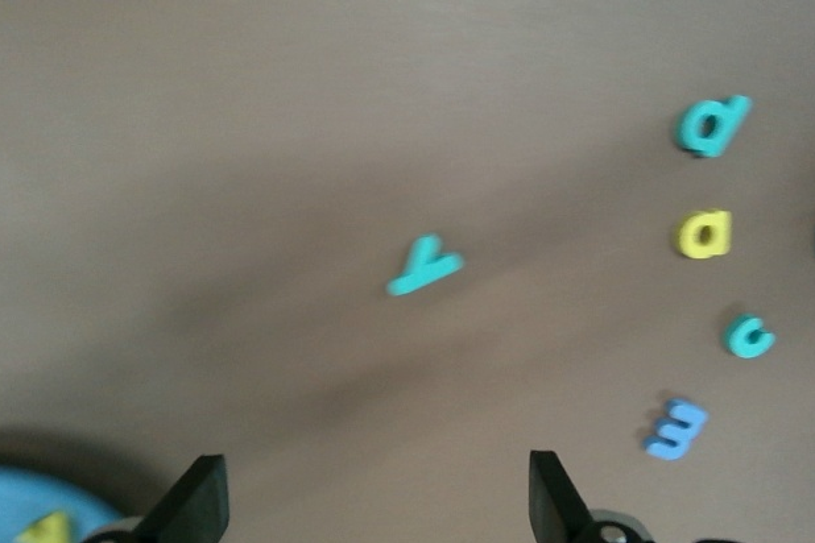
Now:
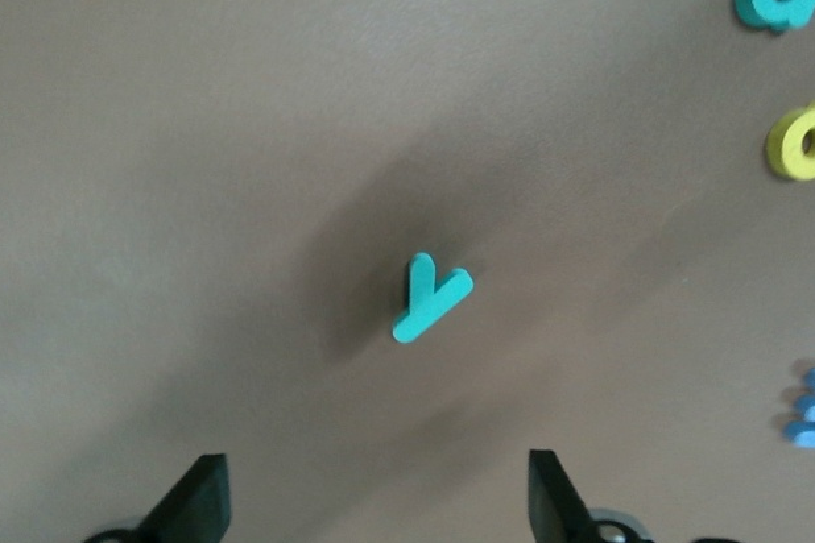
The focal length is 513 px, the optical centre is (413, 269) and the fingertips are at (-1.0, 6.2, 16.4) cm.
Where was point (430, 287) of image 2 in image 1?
[429, 258]
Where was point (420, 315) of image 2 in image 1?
[411, 278]
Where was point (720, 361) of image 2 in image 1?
[611, 375]
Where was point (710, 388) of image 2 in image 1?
[600, 393]
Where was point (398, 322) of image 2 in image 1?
[392, 280]
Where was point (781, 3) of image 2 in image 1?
[703, 138]
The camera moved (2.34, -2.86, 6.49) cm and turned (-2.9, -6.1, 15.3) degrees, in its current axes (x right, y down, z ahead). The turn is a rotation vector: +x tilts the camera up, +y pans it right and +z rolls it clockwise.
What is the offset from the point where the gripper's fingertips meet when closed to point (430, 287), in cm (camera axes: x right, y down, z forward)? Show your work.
Same point in image 1: (429, 258)
Lens distortion: small
Without the rotation = (429, 258) rotated by (2.9, 6.1, -15.3) degrees = (477, 221)
Shift in y = 221 - 287 = -66 px
Pixels from centre = 221 - 269 = -48 px
Depth = (focal length · move down - pixels from centre · move ahead) / shift = (513 · (-2.86) - (-48) · 6.49) / (-66) = (-1467.18 - (-311.52)) / (-66) = -1155.66 / (-66) = 17.5 cm
Right of the camera = (x - centre x) · depth / focal length = (430 - 413) · 17.5 / 513 = 0.6 cm
Down from the camera = (y - centre y) · depth / focal length = (287 - 269) · 17.5 / 513 = 0.6 cm
From the fingertips = (right, down, depth) - fingertips = (0.6, 0.6, 17.5) - (-1.0, 6.2, 16.4) = (1.6, -5.6, 1.1) cm
If I closed now, would that point be between the fingertips? no
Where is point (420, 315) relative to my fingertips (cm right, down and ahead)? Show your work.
Same point in image 1: (411, 278)
Lens distortion: small
Without the rotation = (411, 278) rotated by (2.9, 6.1, -15.3) degrees = (464, 245)
Shift in y = 245 - 315 = -70 px
Pixels from centre = 245 - 269 = -24 px
Depth = (focal length · move down - pixels from centre · move ahead) / shift = (513 · (-2.86) - (-24) · 6.49) / (-70) = (-1467.18 - (-155.76)) / (-70) = -1311.42 / (-70) = 18.7 cm
Right of the camera = (x - centre x) · depth / focal length = (420 - 413) · 18.7 / 513 = 0.3 cm
Down from the camera = (y - centre y) · depth / focal length = (315 - 269) · 18.7 / 513 = 1.7 cm
From the fingertips = (right, down, depth) - fingertips = (0.3, 1.7, 18.7) - (-1.0, 6.2, 16.4) = (1.3, -4.5, 2.3) cm
If I closed now, would that point be between the fingertips? no
